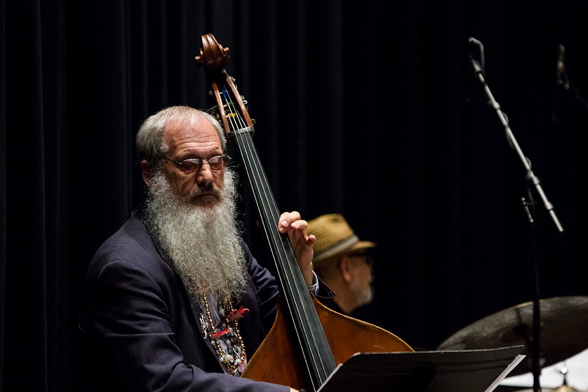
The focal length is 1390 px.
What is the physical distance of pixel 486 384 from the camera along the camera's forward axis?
3177 millimetres

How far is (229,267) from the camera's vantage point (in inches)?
165

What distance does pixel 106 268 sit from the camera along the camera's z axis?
3517 millimetres

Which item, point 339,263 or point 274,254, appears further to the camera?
point 339,263

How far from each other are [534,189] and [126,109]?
1.50m

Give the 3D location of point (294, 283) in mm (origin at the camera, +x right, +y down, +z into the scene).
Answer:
(1, 225, 3604)

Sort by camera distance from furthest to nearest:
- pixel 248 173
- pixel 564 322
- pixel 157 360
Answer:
pixel 564 322 → pixel 248 173 → pixel 157 360

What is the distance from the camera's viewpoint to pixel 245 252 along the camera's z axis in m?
4.70

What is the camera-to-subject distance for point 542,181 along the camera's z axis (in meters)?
7.71

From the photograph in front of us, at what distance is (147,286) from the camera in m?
3.53

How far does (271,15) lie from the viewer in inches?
244

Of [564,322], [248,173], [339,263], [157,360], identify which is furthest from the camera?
[339,263]

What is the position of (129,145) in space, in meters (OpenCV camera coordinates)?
(-0.62, -0.19, 5.23)

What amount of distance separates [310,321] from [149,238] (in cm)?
67

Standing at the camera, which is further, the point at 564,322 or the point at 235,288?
the point at 564,322

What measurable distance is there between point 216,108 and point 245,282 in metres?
0.59

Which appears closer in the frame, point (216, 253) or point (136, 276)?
point (136, 276)

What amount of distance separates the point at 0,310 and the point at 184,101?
5.29 feet

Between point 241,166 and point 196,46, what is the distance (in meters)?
1.79

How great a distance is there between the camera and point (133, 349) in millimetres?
3293

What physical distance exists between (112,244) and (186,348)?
0.34m

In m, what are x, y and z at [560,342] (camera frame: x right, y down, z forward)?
(1.03, 0.56, 5.36)

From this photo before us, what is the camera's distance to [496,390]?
24.3 feet
